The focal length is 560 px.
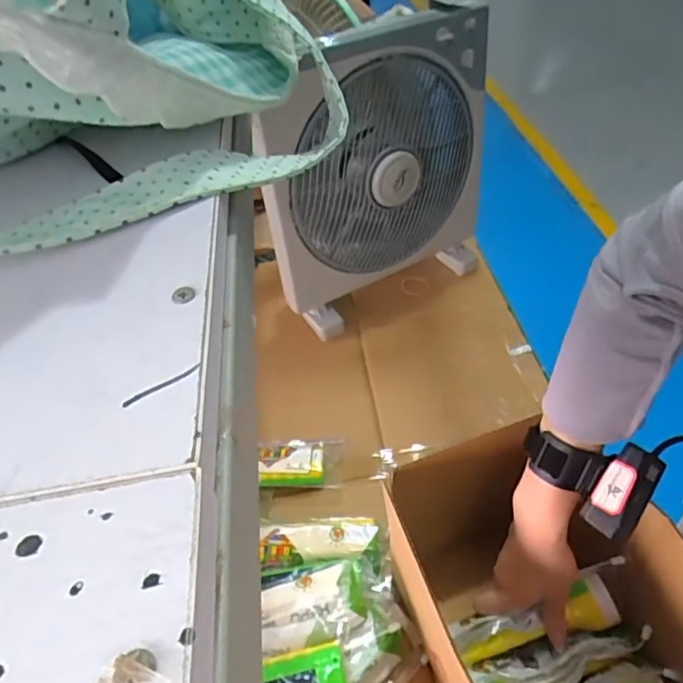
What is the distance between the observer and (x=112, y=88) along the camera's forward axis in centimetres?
20.2

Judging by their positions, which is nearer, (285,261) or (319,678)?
(319,678)

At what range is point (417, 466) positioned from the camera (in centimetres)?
51.2

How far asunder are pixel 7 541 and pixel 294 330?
79.0 centimetres

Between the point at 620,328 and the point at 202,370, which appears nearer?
the point at 202,370

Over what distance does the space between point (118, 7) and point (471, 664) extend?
1.845 ft

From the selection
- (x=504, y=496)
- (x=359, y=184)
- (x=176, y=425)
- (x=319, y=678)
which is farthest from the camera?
(x=359, y=184)

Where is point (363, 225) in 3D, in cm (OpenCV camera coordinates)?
(3.3, -17.7, 85.1)

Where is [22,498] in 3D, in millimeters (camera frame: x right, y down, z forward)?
(-75, 37, 137)

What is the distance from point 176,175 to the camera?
0.233 metres

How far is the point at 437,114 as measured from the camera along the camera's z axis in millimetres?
814

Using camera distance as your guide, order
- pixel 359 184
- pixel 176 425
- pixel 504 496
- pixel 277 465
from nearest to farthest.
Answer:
pixel 176 425 → pixel 504 496 → pixel 277 465 → pixel 359 184

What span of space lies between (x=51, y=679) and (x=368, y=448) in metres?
0.665

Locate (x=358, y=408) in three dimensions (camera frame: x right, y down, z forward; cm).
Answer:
(2.5, 9.4, 80.3)

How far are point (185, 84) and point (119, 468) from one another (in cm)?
15.1

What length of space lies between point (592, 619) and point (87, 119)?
564 millimetres

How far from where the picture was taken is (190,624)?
11.2 cm

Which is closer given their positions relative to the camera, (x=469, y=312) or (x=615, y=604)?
(x=615, y=604)

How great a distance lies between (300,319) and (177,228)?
0.710 metres

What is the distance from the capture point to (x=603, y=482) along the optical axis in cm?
42.5

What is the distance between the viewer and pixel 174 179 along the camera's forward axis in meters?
0.230

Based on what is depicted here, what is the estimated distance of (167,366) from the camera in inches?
6.36

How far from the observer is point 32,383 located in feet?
0.544
